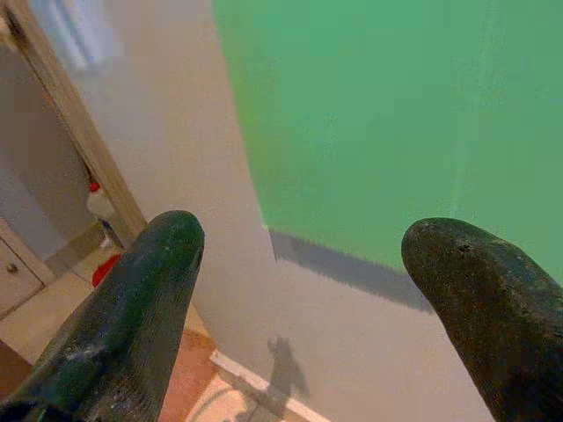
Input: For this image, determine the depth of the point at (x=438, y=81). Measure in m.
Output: The depth is 0.193 m.
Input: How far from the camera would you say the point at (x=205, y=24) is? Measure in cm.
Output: The camera is 27.4 cm from the point at (x=205, y=24).
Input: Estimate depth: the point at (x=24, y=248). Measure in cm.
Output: 110.3 cm or so.
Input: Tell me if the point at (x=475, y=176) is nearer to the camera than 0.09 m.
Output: Nope
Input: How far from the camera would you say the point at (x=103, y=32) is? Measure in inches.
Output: The depth is 14.4 in.
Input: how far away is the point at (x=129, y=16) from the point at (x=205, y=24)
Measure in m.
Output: Around 0.101 m, point to point.
